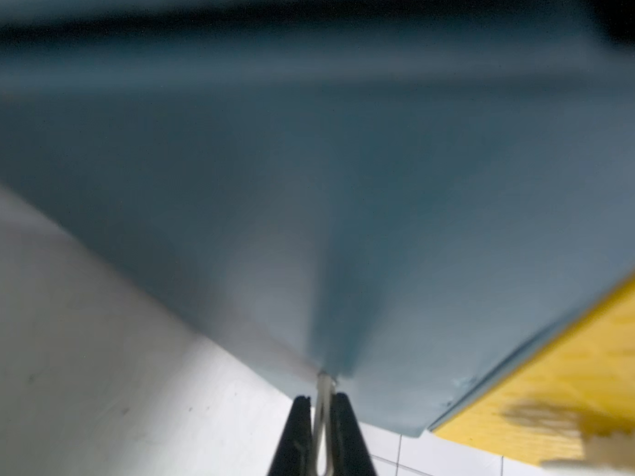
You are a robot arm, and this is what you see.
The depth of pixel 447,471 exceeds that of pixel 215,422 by 17.3 in.
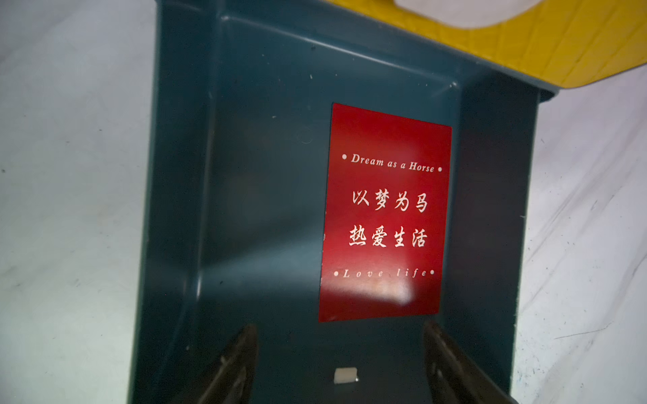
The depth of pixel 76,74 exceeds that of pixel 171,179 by 1.0 in.
